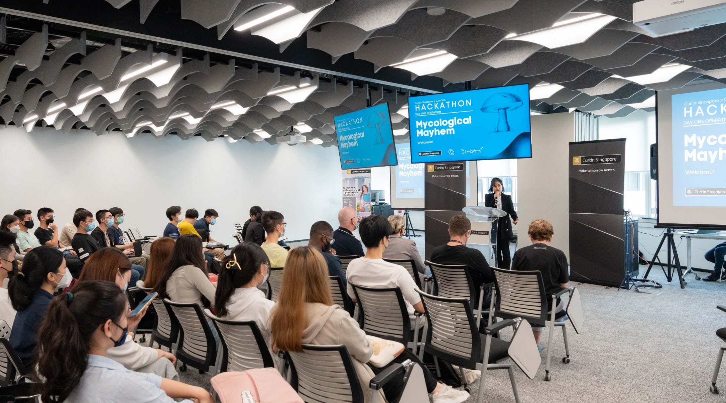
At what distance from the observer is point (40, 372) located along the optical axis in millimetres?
1394

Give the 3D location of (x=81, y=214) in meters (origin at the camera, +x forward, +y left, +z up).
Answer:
(6.02, 3.79, -0.18)

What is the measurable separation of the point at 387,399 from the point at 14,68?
302 inches

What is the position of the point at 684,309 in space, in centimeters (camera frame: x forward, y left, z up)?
(573, -412, -139)

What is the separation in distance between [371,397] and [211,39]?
4.14 m

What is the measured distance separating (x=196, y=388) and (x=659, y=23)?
12.0 feet

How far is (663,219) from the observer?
20.8 feet

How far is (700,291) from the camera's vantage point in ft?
21.9

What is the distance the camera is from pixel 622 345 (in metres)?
4.45

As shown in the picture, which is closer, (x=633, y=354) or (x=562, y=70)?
(x=633, y=354)

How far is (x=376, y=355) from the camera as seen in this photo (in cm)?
217

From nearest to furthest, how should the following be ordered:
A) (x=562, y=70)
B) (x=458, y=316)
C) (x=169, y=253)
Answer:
(x=458, y=316) → (x=169, y=253) → (x=562, y=70)

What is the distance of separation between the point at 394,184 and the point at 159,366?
890 centimetres

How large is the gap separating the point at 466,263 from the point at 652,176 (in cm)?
441

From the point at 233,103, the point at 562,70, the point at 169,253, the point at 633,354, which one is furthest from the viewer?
the point at 233,103

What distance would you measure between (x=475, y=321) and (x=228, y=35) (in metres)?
3.95

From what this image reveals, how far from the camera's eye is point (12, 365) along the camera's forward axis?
2381mm

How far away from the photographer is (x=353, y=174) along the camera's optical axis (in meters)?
12.7

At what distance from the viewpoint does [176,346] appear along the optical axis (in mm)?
3207

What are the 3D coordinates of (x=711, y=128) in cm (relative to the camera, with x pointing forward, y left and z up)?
(577, -450, 95)

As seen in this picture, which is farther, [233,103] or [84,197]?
[84,197]

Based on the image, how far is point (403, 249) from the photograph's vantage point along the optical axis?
14.1ft

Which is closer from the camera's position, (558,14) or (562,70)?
(558,14)
